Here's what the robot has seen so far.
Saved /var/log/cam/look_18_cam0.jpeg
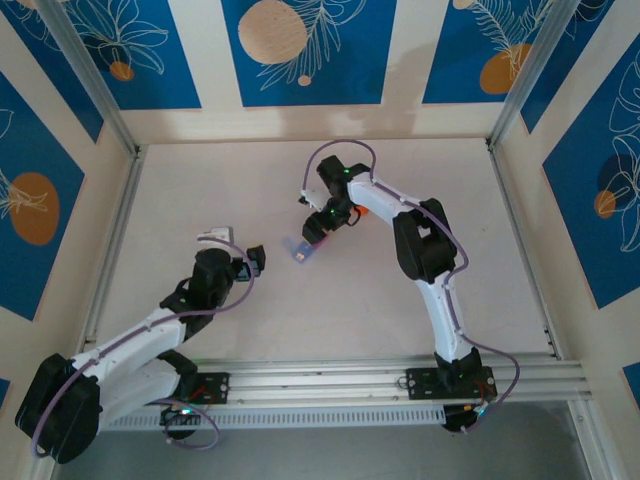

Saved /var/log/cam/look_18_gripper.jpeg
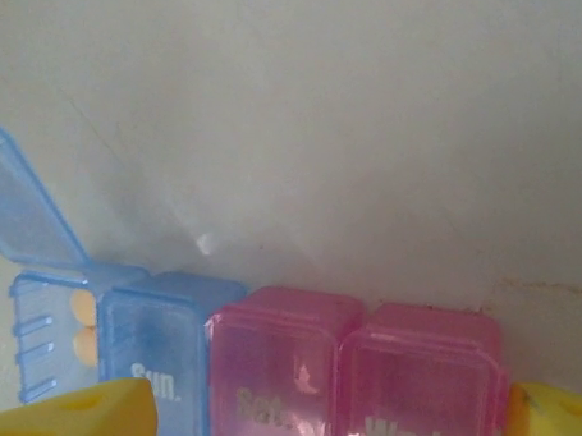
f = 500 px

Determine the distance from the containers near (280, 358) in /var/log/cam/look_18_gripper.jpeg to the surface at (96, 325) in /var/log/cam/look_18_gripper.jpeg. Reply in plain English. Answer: The distance separating the containers near (280, 358) in /var/log/cam/look_18_gripper.jpeg and the surface at (96, 325) in /var/log/cam/look_18_gripper.jpeg is roughly 4.5 cm.
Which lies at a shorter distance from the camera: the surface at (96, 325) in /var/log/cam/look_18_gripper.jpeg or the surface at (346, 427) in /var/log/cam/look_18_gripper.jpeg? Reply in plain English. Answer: Comparing the surface at (96, 325) in /var/log/cam/look_18_gripper.jpeg and the surface at (346, 427) in /var/log/cam/look_18_gripper.jpeg, the smaller distance from the camera belongs to the surface at (346, 427) in /var/log/cam/look_18_gripper.jpeg.
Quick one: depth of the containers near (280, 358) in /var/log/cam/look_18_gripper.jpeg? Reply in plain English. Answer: Looking through the camera, the containers near (280, 358) in /var/log/cam/look_18_gripper.jpeg is about 9.4 cm away.
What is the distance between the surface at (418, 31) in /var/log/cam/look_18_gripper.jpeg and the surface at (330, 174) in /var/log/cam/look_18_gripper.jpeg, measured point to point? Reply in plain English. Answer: The Euclidean distance from the surface at (418, 31) in /var/log/cam/look_18_gripper.jpeg to the surface at (330, 174) in /var/log/cam/look_18_gripper.jpeg measures 3.4 cm.
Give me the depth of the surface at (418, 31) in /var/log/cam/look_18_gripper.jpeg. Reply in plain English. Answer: The picture puts the surface at (418, 31) in /var/log/cam/look_18_gripper.jpeg at a depth of 9.7 cm.
